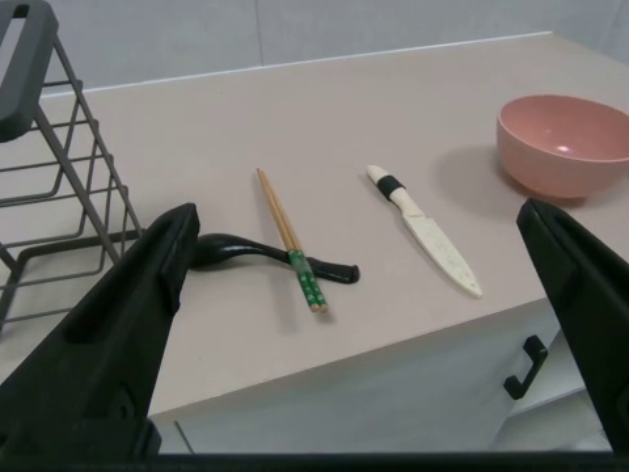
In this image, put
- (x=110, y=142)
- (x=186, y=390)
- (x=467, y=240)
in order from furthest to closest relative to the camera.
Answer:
1. (x=110, y=142)
2. (x=467, y=240)
3. (x=186, y=390)

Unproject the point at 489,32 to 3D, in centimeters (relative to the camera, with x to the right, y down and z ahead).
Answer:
(35.6, -41.6, 86.6)

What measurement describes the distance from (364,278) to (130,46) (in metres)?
0.567

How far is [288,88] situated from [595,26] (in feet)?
2.464

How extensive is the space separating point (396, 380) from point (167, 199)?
0.307m

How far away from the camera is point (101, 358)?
7.5 centimetres

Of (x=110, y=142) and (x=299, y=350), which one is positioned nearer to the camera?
(x=299, y=350)

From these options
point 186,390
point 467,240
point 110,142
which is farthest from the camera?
point 110,142

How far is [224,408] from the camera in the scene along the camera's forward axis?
1.022 ft

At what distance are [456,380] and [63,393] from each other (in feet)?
1.446

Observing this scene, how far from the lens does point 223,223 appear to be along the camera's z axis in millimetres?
444

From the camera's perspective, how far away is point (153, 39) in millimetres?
693

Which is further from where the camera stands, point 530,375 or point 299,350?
point 530,375

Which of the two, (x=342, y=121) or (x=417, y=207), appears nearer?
(x=417, y=207)

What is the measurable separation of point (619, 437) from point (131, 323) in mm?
99

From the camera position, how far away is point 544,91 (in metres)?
0.681

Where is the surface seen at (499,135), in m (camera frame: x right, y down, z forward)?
(0.197, -0.107, 0.451)

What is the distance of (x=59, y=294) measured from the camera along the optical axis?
0.380 meters

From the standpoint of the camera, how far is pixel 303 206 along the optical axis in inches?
18.23

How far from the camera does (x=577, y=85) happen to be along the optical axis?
0.699m

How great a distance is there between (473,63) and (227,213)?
57.8 centimetres

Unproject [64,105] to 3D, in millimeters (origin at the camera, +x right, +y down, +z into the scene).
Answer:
(-386, -202, 679)

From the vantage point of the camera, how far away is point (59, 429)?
0.063m
